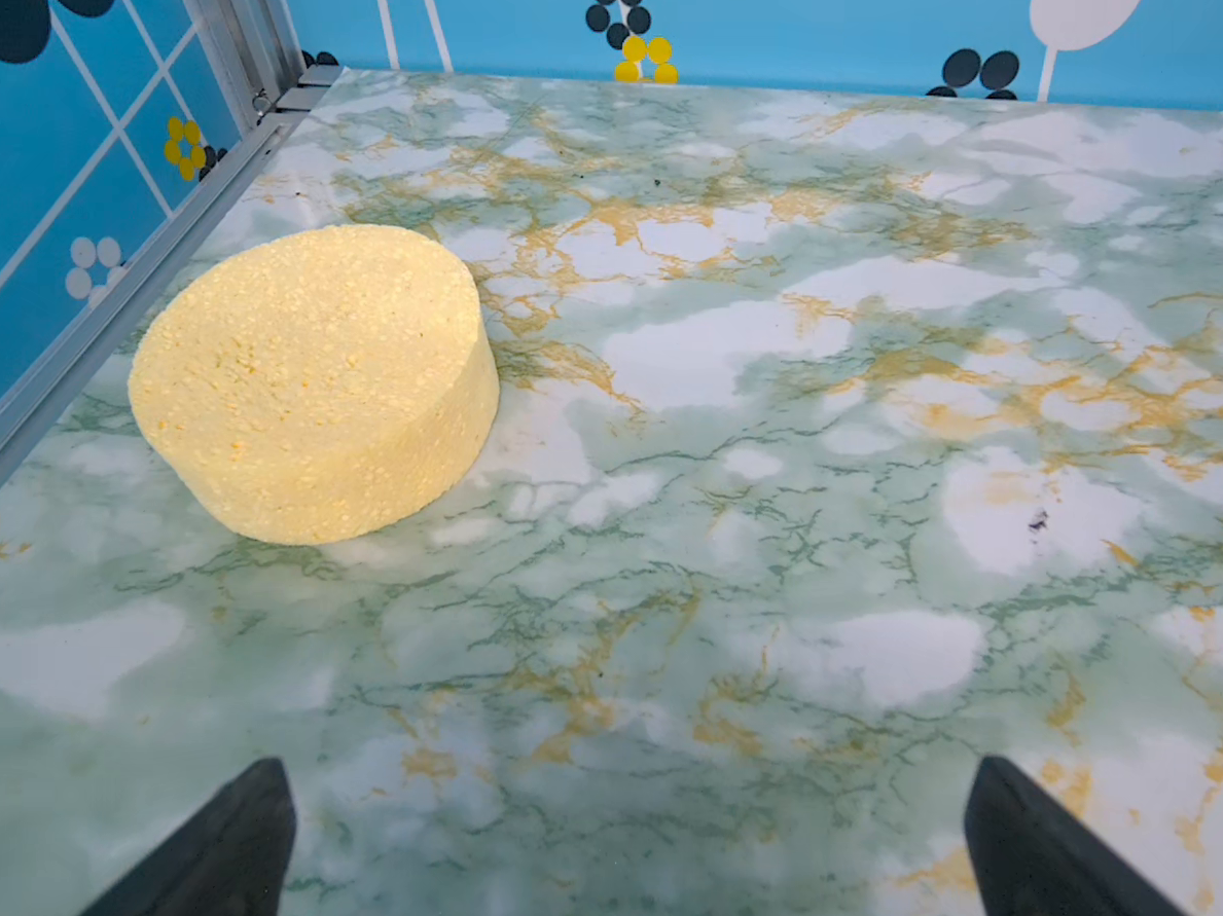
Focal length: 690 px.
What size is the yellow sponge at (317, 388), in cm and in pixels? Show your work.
Physical span ≈ 10.2 cm
Edge pixels: (269, 242), (366, 533)
Span in pixels = √((366 - 269)² + (533 - 242)²) = 307 px
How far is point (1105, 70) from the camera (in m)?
0.395
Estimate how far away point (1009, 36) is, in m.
0.390
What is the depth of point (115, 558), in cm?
20.1
